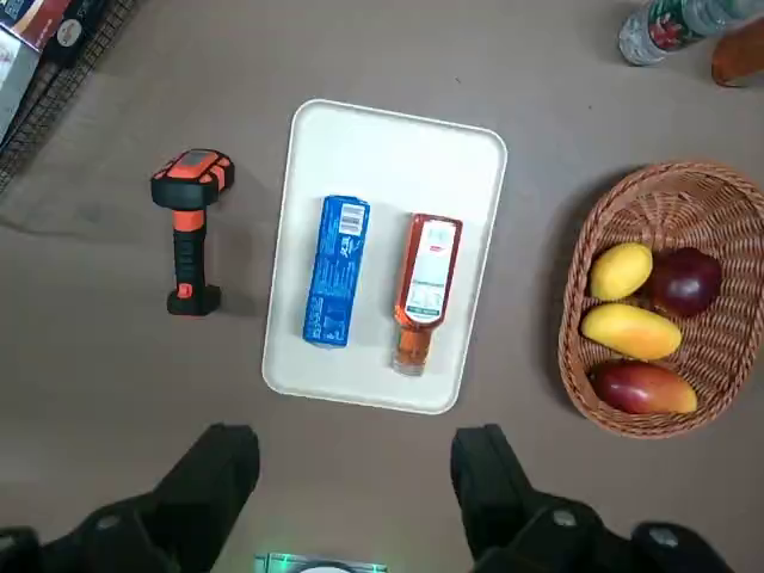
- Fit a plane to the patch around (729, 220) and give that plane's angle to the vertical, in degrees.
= 51
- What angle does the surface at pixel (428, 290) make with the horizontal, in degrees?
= 1
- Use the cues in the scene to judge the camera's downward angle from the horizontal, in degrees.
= 79
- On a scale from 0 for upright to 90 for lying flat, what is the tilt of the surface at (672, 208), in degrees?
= 87
